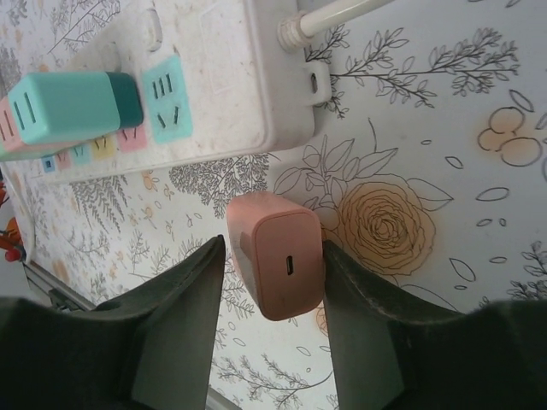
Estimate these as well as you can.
Estimate the position of the teal adapter with respect to the gripper's fingertips: three numbers x, y, z in cm, camera axes x right, y down, z forward. [-8.7, -6.0, -0.8]
What is the position of the pink plug relative to the gripper's fingertip point, as x, y, z in cm with camera axes x right, y down, z forward? [0.3, 0.6, -2.7]
